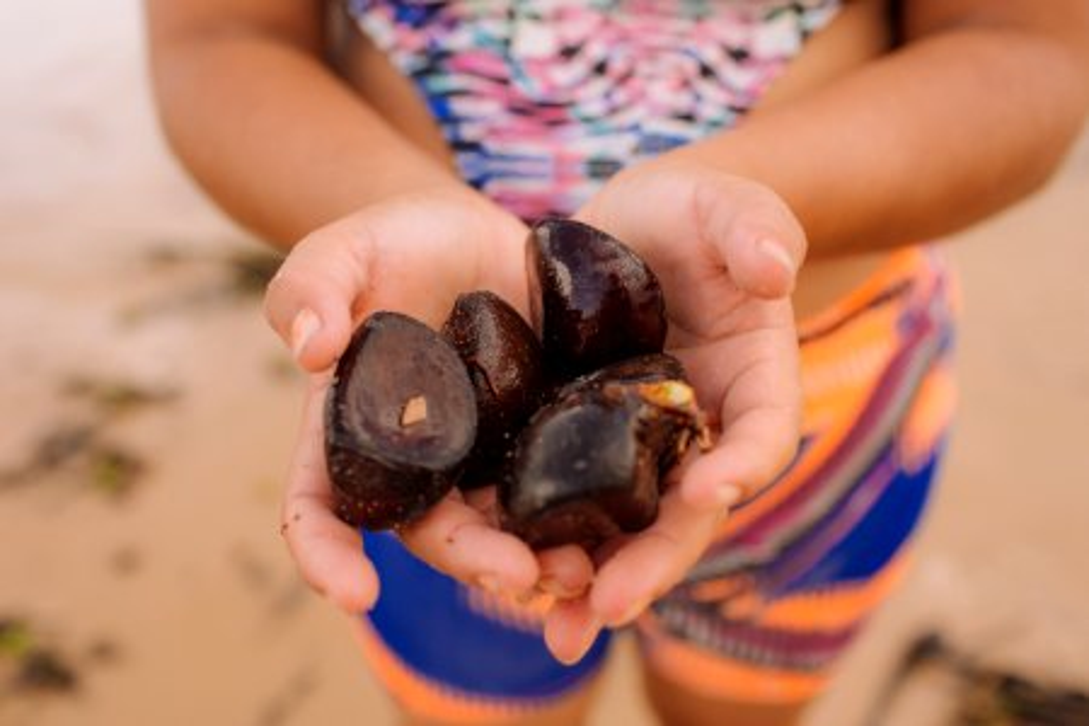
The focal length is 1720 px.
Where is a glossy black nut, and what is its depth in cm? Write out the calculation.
Pixel: (395, 422)
Edges: (381, 528), (410, 318)
Size in pixels = √((410 − 381)² + (528 − 318)²) = 212 px
True size ≈ 4.6 cm
Distance from the camera = focal length × true size ÷ size in pixels = 1720 × 4.6 ÷ 212 = 37.3 cm
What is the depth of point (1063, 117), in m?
0.462
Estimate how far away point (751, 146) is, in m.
0.420
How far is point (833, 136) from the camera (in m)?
0.434
